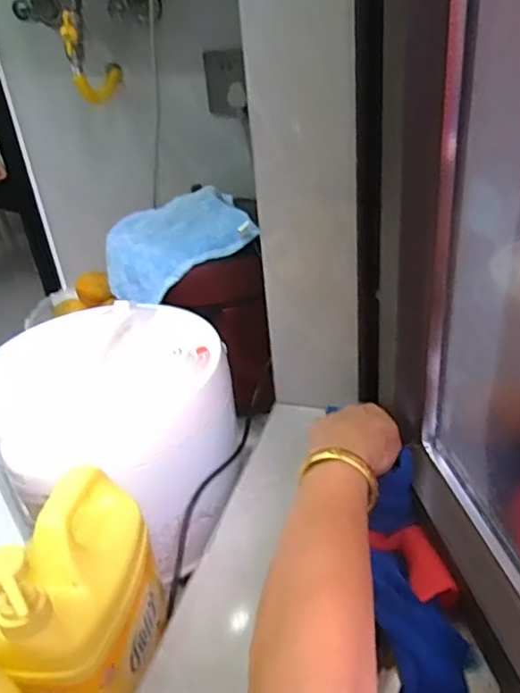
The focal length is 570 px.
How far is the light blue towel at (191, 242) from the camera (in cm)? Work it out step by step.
Edges: (115, 297), (245, 211)
Actual span ≈ 21.5 cm
Apparent span = √((245 − 115)² + (297 − 211)²) = 156 px
Distance = focal length × actual span / apparent span = 570 × 21.5 / 156 = 78.6 cm
